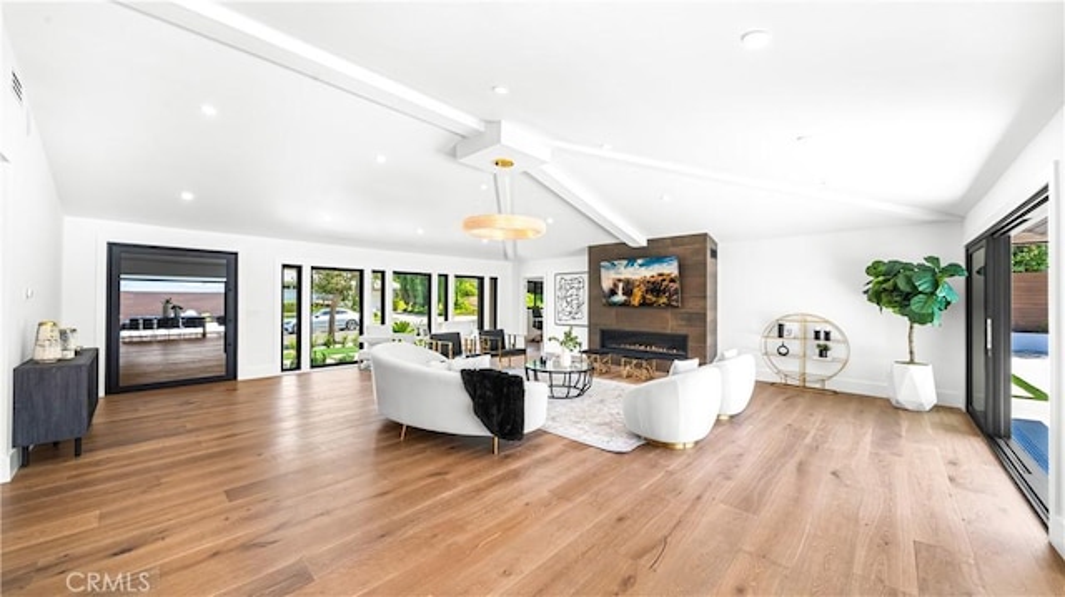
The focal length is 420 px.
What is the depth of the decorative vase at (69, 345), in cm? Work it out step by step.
Endpoints: (68, 327), (68, 359)
Actual size: about 29.1 cm
Size in the image = 359 - 327 = 32 px
Distance = focal length * actual size / size in the image = 420 * 29.1 / 32 = 381.9 cm
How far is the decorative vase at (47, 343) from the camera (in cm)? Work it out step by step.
Endpoints: (47, 320), (47, 362)
Actual size: about 34.7 cm
Size in the image = 362 - 320 = 42 px
Distance = focal length * actual size / size in the image = 420 * 34.7 / 42 = 347.0 cm
